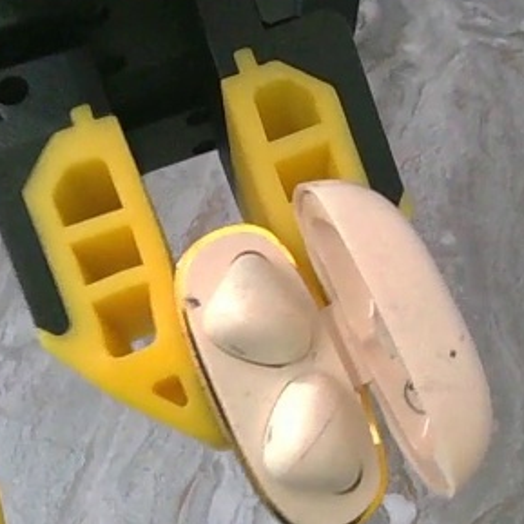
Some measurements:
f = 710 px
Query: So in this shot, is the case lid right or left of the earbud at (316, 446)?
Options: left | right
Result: right
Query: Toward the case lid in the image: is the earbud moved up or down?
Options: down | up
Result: up
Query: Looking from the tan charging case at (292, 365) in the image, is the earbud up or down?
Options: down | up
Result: down
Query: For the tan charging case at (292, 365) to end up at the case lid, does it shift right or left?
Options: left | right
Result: right
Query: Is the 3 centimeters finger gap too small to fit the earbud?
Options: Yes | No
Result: No
